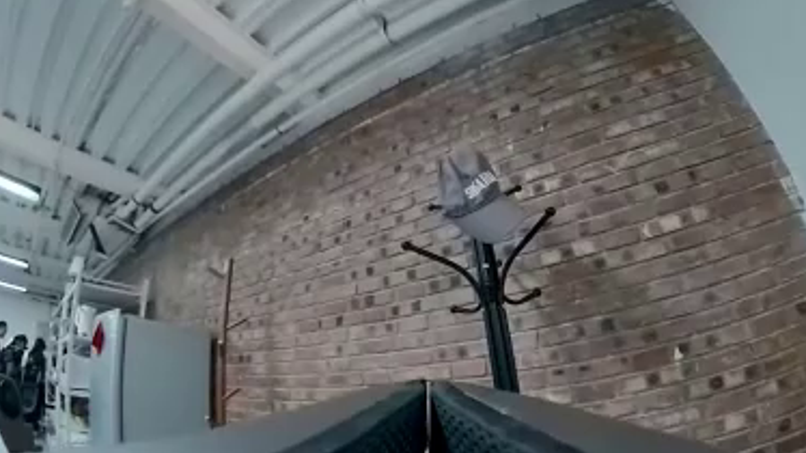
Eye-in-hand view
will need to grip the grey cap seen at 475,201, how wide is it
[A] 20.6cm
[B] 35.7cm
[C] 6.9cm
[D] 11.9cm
D
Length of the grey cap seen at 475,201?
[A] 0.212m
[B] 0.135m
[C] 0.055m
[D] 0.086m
A
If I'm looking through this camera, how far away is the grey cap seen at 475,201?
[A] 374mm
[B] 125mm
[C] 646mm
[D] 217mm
C
